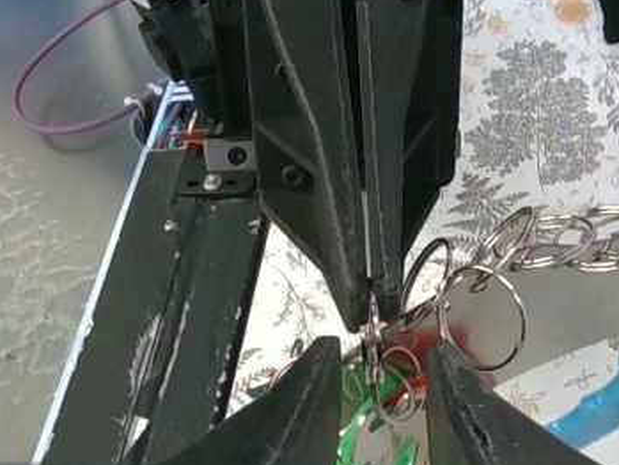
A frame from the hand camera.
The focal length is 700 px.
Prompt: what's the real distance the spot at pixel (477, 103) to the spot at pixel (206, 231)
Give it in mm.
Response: Roughly 242 mm.

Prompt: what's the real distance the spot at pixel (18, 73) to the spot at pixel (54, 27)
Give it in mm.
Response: Roughly 69 mm.

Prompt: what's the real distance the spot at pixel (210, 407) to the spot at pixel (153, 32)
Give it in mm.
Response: Roughly 270 mm.

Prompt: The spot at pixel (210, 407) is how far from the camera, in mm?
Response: Roughly 480 mm.

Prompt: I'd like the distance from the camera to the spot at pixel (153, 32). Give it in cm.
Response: Roughly 52.2 cm.

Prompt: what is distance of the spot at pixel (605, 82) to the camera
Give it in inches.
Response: Roughly 21.2 in.

